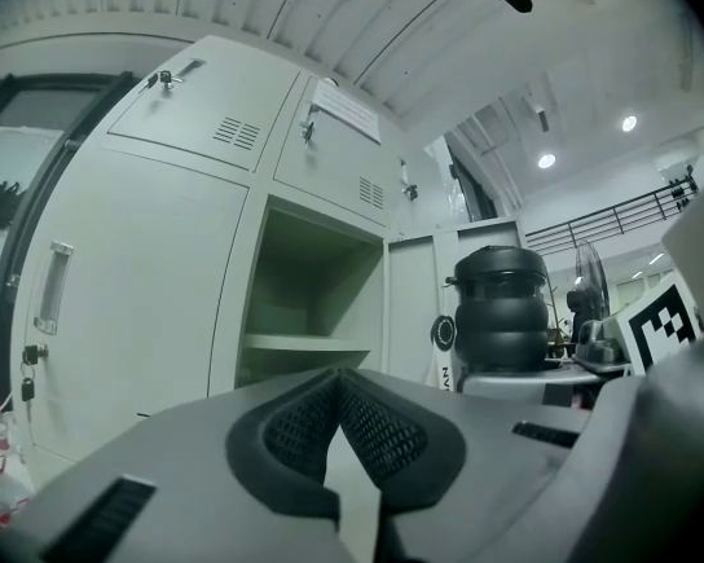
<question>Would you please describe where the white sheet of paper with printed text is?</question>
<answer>The white sheet of paper is on the front of an upper locker door.</answer>
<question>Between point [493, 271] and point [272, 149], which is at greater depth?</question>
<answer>Point [272, 149].</answer>
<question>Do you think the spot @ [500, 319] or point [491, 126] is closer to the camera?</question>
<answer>The spot @ [500, 319].</answer>
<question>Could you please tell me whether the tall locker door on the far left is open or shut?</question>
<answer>The tall locker door on the far left is shut.</answer>
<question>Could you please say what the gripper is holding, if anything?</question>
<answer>Nothing that can be seen.</answer>
